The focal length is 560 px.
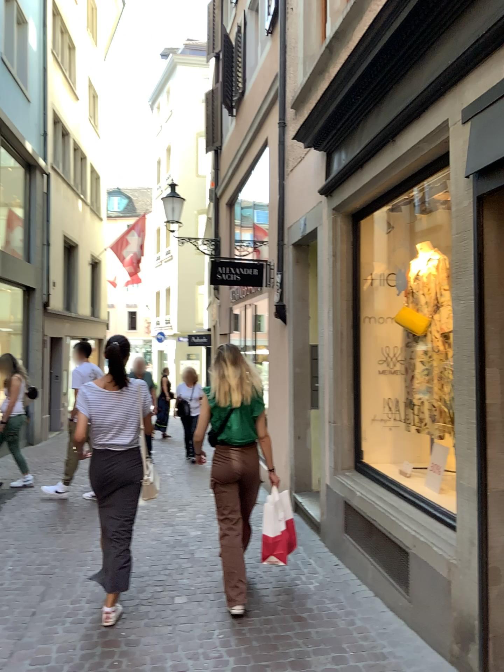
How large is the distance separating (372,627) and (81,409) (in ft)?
6.76

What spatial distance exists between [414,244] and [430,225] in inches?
7.5

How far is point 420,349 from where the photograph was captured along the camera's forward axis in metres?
3.89

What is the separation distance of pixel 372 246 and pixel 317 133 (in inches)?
38.4

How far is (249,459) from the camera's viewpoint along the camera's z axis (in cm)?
361

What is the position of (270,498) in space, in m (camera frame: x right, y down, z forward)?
(0.12, 1.11, 3.78)

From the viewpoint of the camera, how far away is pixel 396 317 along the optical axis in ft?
13.7

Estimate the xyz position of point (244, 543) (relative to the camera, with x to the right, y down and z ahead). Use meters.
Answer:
(-0.06, 1.41, 3.77)

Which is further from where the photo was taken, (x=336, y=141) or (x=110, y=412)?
(x=336, y=141)

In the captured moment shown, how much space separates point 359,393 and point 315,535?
1280 millimetres

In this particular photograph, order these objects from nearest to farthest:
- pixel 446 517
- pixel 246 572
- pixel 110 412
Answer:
pixel 446 517
pixel 110 412
pixel 246 572

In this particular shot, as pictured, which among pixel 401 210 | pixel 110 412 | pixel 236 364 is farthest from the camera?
pixel 401 210

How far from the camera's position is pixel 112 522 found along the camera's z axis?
335cm

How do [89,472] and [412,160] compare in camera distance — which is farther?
[89,472]

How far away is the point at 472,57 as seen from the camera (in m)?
2.40

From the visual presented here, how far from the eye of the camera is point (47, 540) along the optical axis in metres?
4.70

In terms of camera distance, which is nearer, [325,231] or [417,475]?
[417,475]

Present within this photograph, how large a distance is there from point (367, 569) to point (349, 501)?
18.2 inches

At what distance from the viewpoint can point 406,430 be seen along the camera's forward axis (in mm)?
4148

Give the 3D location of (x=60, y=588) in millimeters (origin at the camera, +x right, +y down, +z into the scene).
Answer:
(-1288, 1698, 3746)

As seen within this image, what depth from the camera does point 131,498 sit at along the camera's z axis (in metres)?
3.35

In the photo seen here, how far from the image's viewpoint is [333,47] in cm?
360

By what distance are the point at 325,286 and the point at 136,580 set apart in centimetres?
256
